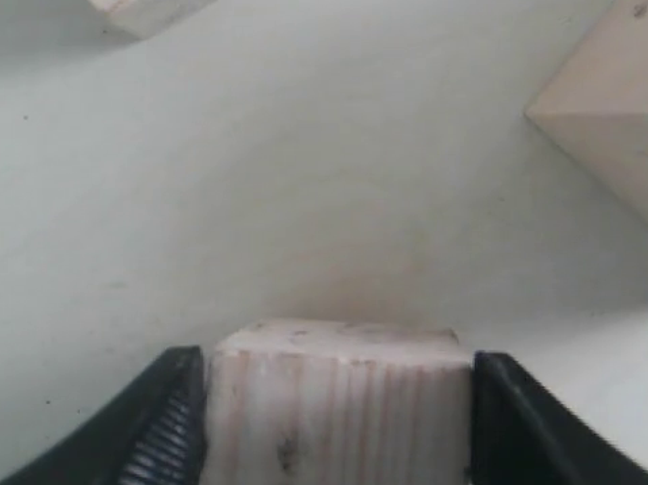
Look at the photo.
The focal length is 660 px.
### Range to the surface at (192, 341) in millimetres? Digits only.
176

### How far does the camera sit from the surface at (628, 426) in millimetres? Digits only.
192

### Give me the depth of the surface at (213, 170). (Unit: millimetres) Digits only.
168

### Can you tell how far the surface at (622, 258) is from the camera in millimetres? Digits only.
183

